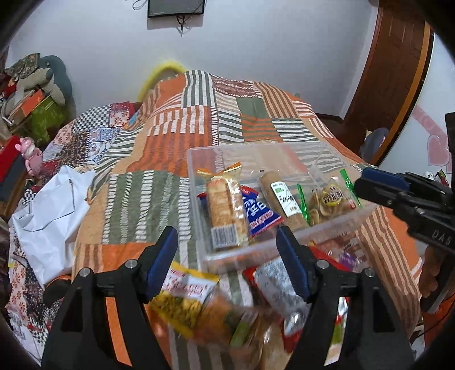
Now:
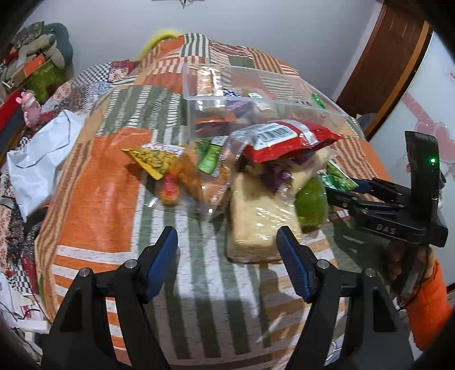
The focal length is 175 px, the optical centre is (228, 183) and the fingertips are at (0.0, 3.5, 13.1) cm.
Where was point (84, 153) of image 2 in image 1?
[95, 259]
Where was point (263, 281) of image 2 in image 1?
out of view
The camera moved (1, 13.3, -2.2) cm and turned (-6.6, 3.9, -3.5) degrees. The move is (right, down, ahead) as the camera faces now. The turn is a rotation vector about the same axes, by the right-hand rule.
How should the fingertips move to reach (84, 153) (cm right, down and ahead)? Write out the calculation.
Same point in image 1: (95, 259)
Lens distortion: too large to triangulate
Depth ~ 21.1 cm
Right of the camera ~ -23.5 cm
Down from the camera ~ -5.0 cm
From the fingertips = (right, down, depth) - fingertips = (-23.5, -5.0, 21.1) - (0.0, 3.5, 13.1) = (-23.5, -8.5, 8.0) cm
Would the fingertips close on that exact spot? no
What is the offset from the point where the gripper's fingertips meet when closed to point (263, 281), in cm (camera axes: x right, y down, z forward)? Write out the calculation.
Same point in image 1: out of view, so can't triangulate
Depth ~ 13.1 cm
Right of the camera ~ 3.0 cm
Down from the camera ~ 8.3 cm
From the fingertips = (right, down, depth) - fingertips = (3.0, 8.3, 13.1) - (0.0, 3.5, 13.1) = (3.0, 4.8, 0.0) cm
Would the fingertips close on that exact spot? no
